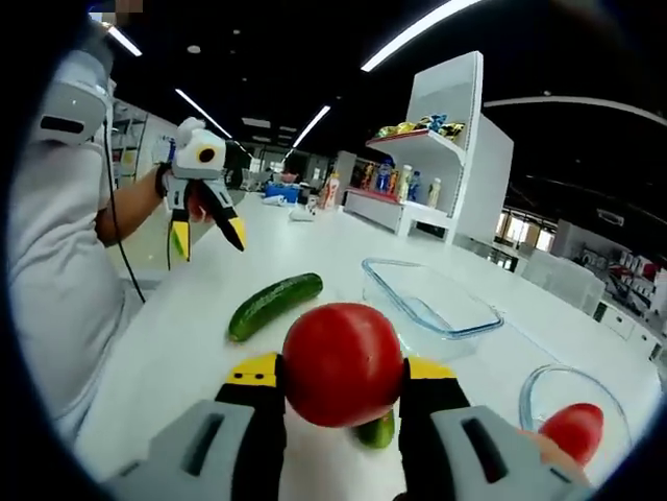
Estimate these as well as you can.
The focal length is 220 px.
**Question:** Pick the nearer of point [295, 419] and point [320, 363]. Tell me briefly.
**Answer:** point [320, 363]

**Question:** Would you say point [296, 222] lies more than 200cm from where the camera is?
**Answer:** nope

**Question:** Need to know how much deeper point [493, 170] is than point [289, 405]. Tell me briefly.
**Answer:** About 237.0cm.

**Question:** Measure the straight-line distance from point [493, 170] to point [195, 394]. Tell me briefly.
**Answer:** Estimated: 352.0cm.

